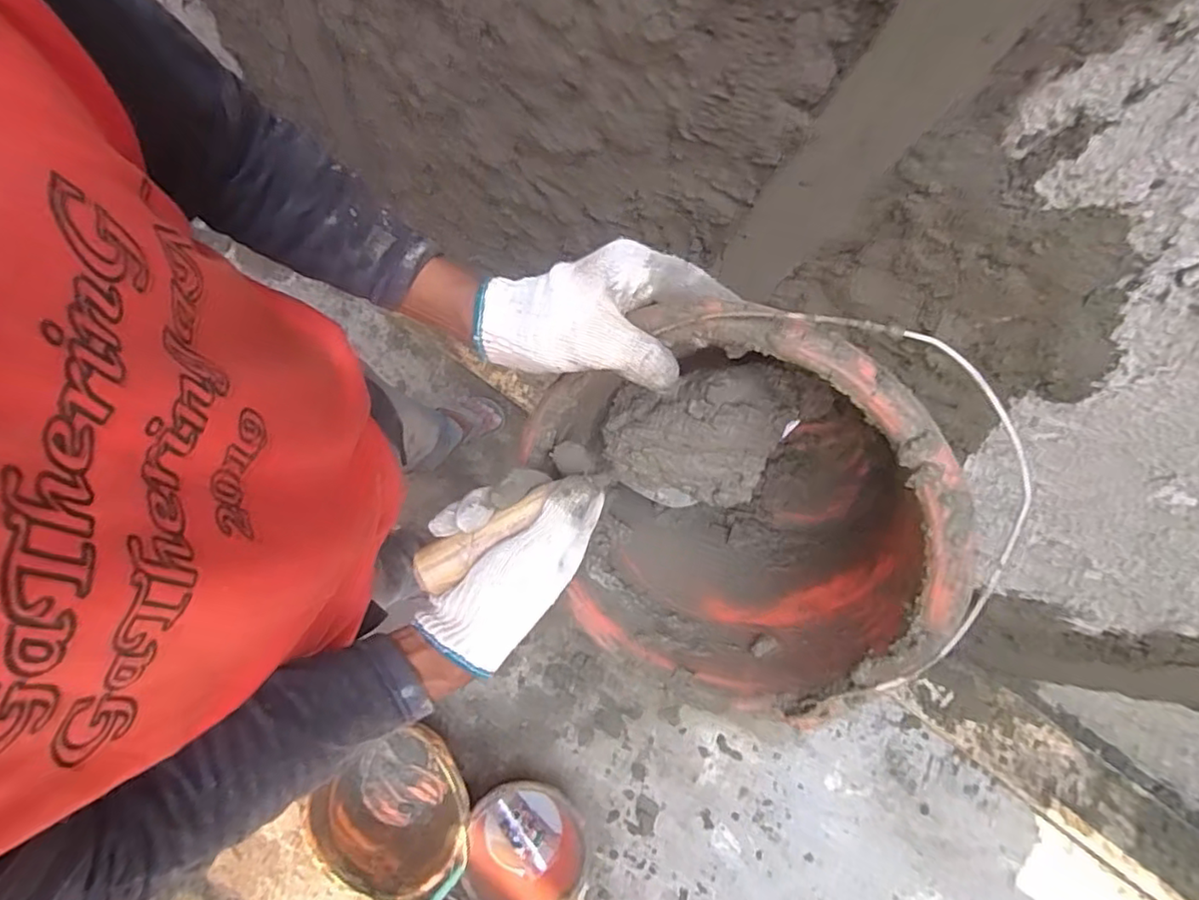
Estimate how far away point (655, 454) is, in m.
0.425
